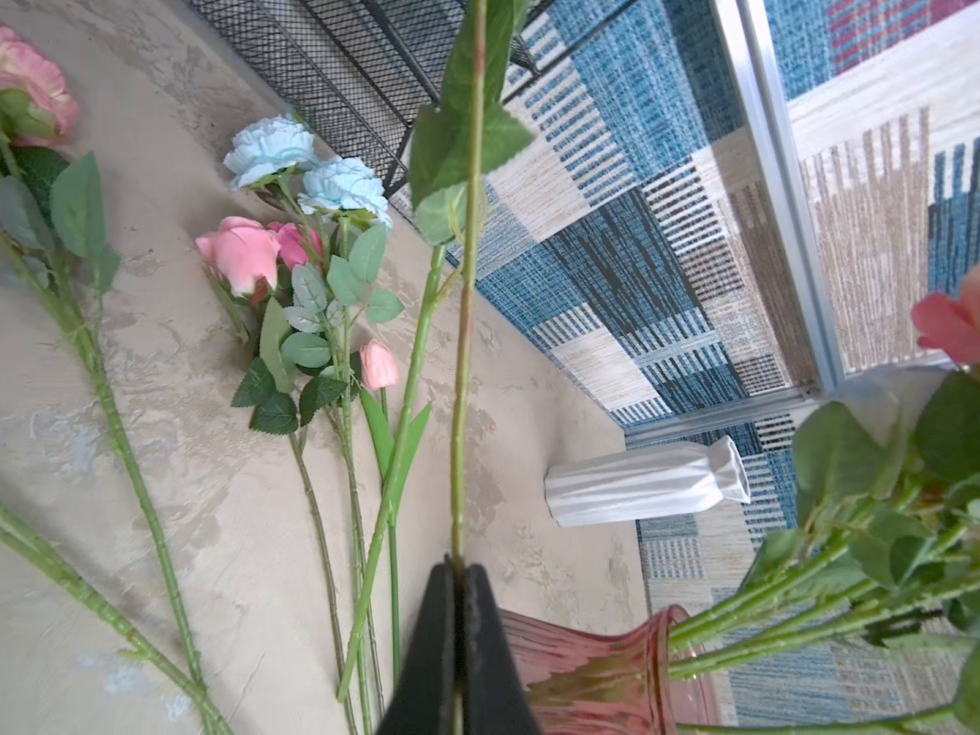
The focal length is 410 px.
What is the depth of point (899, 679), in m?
0.559
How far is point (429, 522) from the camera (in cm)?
40.9
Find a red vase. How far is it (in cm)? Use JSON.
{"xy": [599, 685], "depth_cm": 26.1}
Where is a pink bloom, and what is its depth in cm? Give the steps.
Position in the image: (239, 248)
Edge pixels: (218, 273), (274, 234)
Span in the image = sqrt((274 - 218)^2 + (273 - 234)^2) = 68 px
Physical span: about 4.8 cm
Distance = focal length * physical span / span in the image = 410 * 4.8 / 68 = 28.9 cm
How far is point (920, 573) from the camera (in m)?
0.202
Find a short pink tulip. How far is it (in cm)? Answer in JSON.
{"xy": [378, 363], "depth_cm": 38.1}
